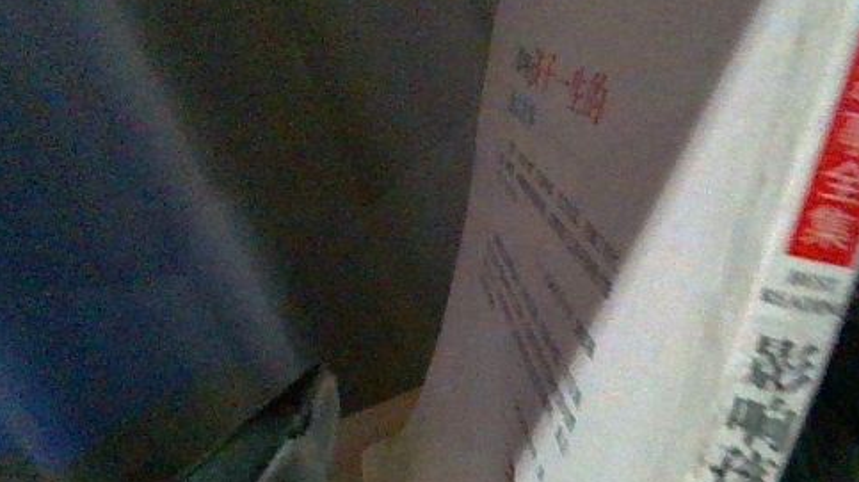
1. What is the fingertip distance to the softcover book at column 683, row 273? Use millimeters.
36 mm.
